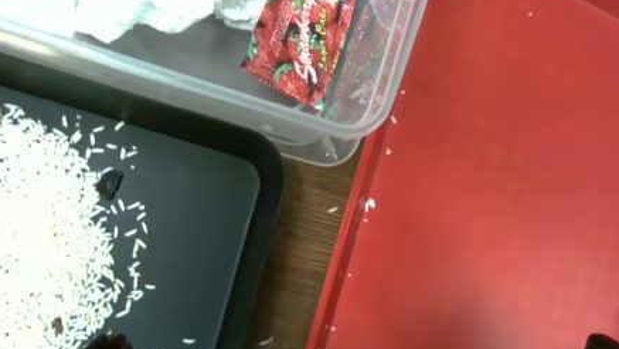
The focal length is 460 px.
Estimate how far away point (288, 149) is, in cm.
27.7
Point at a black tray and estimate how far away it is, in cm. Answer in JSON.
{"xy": [190, 223], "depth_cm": 26.4}
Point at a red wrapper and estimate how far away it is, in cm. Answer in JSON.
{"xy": [303, 31], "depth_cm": 27.1}
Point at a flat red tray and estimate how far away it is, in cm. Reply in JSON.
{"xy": [546, 195], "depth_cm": 33.7}
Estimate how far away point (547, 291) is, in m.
0.334
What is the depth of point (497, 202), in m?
0.324
